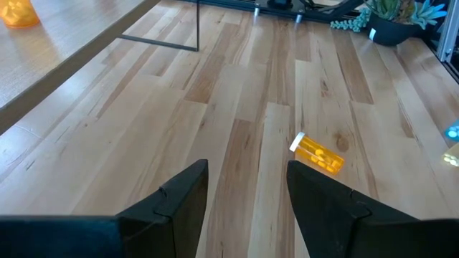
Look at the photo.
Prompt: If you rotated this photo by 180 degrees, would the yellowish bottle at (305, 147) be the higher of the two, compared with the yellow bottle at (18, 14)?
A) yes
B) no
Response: A

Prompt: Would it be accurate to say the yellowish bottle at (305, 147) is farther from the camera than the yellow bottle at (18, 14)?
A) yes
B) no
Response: A

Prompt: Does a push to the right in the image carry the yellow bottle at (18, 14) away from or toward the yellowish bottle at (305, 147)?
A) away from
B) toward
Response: B

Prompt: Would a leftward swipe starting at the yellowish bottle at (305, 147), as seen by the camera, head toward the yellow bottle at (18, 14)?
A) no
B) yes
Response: B

